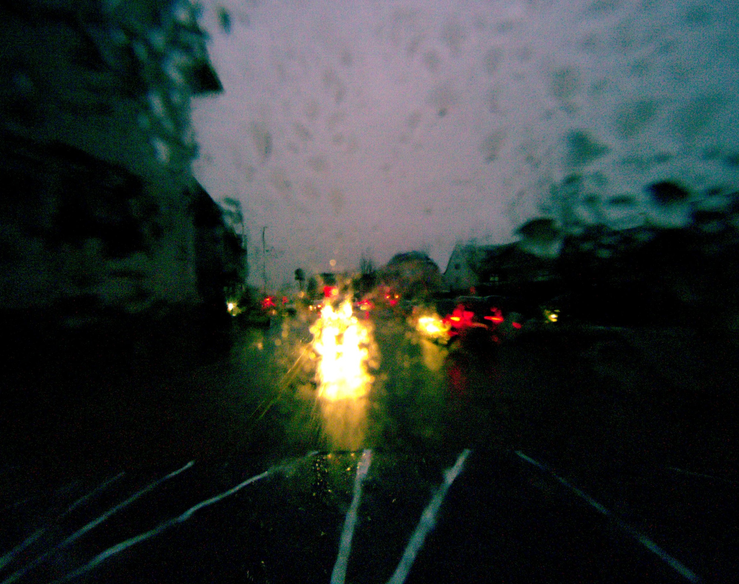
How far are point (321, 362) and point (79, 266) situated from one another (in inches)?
212

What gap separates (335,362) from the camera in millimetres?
8120

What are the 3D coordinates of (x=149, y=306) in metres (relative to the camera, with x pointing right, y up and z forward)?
(-3.97, -0.28, 5.31)

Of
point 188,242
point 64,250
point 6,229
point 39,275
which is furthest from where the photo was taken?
point 188,242

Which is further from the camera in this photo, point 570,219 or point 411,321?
point 411,321

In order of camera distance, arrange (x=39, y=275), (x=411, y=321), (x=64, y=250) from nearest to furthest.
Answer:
1. (x=39, y=275)
2. (x=64, y=250)
3. (x=411, y=321)

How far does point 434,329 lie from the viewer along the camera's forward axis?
1071 centimetres

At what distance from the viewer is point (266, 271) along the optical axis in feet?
89.3

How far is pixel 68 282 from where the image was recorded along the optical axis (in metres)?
4.07

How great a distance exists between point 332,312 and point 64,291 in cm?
1549

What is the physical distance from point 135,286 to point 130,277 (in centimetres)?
15

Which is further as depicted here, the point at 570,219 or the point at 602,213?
the point at 570,219

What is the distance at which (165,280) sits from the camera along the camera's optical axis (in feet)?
18.6

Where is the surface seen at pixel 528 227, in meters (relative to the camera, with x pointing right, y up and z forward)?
(5.29, 2.11, 9.91)

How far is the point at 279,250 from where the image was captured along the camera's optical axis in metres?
27.5

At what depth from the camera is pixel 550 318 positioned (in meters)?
15.9

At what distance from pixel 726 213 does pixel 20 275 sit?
45886 millimetres

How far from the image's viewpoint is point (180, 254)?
607 cm

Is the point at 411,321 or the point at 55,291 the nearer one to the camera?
the point at 55,291

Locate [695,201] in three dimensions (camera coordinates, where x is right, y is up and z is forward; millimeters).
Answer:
(33804, 9266, 30945)

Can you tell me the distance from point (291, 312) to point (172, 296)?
81.4ft

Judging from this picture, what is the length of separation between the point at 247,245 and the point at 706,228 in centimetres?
4869

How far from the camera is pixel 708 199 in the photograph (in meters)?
30.2
